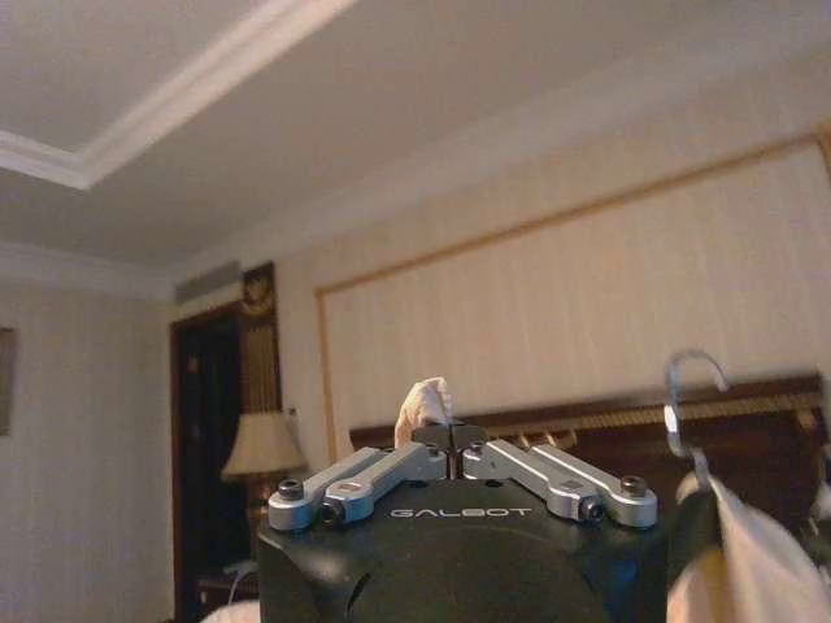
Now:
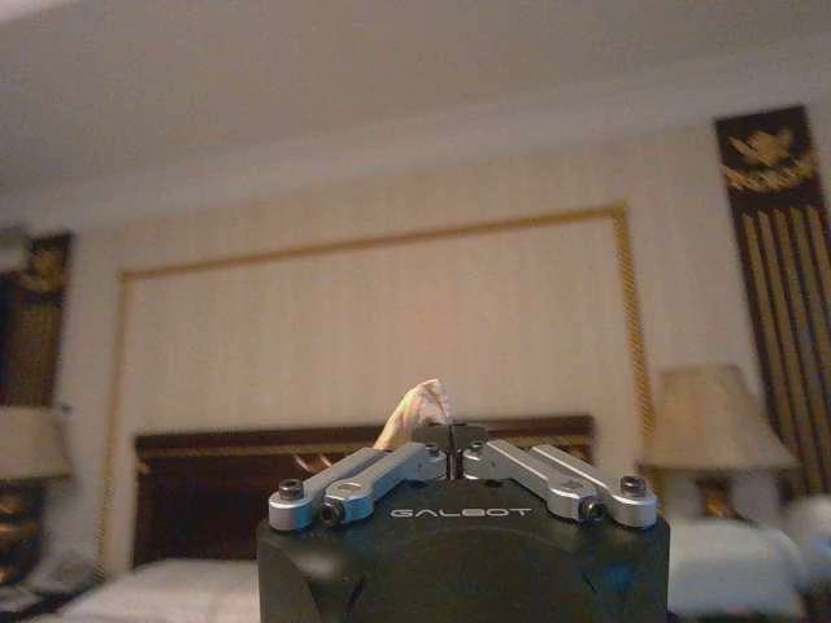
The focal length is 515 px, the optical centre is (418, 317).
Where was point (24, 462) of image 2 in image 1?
[271, 458]
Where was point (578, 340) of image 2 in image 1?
[788, 290]
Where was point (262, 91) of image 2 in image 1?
[413, 102]
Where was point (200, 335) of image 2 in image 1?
[389, 336]
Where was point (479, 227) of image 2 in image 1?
[650, 187]
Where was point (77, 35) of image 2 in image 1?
[260, 98]
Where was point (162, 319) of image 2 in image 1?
[355, 326]
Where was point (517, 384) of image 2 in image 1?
[718, 347]
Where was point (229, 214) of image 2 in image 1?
[397, 222]
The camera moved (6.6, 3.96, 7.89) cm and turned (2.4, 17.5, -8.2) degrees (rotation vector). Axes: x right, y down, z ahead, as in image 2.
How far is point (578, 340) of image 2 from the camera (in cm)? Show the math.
In image 1: (788, 290)
Lens distortion: small
Without the rotation = (788, 290) rotated by (-2.4, -17.5, 8.2) degrees = (586, 349)
Disparity in y = 349 - 340 = 9 px, too small to triangulate
Depth ≈ 194.8 cm
